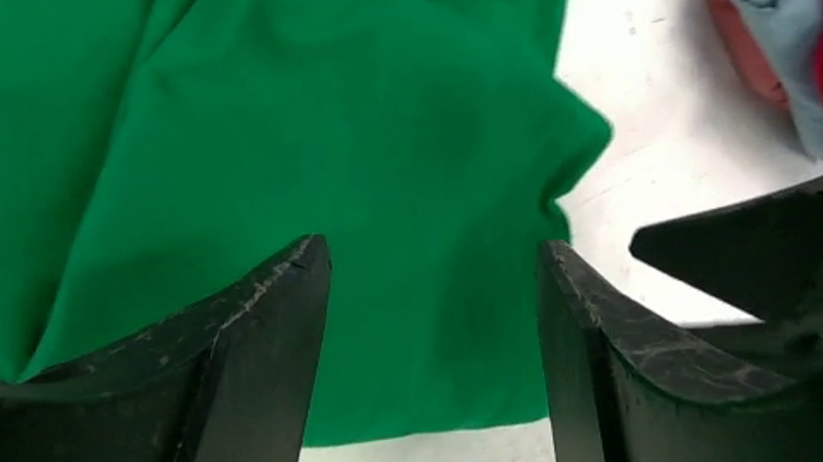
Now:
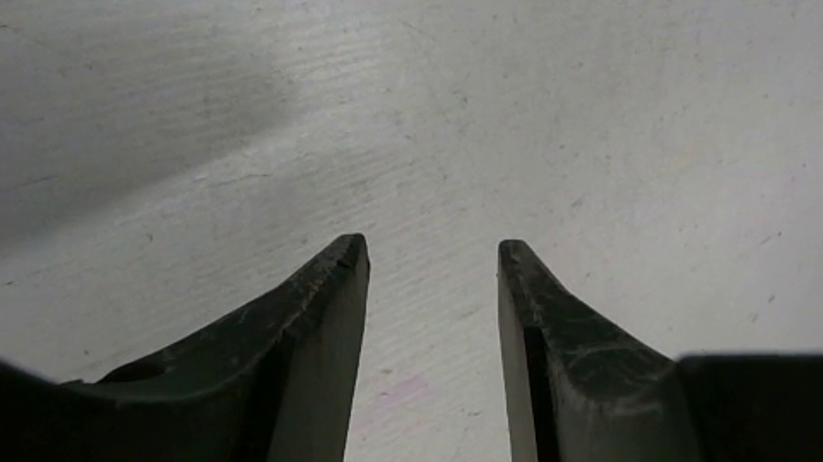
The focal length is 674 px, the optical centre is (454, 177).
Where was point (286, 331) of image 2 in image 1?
on the gripper
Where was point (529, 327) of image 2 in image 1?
on the gripper
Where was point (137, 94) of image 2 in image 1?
out of view
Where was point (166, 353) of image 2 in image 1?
on the gripper
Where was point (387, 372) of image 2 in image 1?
out of view
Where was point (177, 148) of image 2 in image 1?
out of view
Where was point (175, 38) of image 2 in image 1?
out of view
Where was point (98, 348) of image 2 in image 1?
out of view
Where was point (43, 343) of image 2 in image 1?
out of view
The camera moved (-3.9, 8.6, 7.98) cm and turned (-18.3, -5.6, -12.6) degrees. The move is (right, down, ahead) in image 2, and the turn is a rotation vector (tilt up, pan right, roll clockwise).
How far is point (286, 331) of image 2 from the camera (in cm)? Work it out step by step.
Same point in image 1: it moves with the camera, so can't triangulate
Depth ≈ 9.2 cm
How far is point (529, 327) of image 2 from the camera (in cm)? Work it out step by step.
Same point in image 1: it moves with the camera, so can't triangulate
Depth ≈ 9.3 cm
